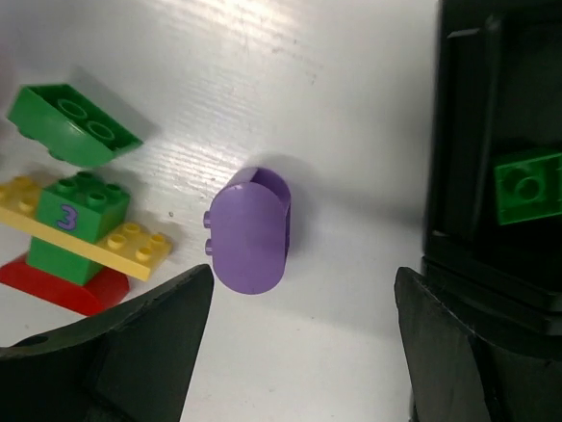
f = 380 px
Q1. Reading the photo row by row from the top, which of the purple plastic brick @ column 246, row 220 or the green brick @ column 52, row 115 would you reach first?
(A) the purple plastic brick
(B) the green brick
A1. (B)

Q2. Suppose the picture is spun 180°: on which side of the purple plastic brick @ column 246, row 220 does the green brick @ column 52, row 115 land, right or left?
(A) left
(B) right
A2. (B)

Q3. Starting at the purple plastic brick @ column 246, row 220 and applying the offset to the green brick @ column 52, row 115 twice, on which side of the green brick @ column 52, row 115 do you land, left or right?
(A) right
(B) left
A3. (B)

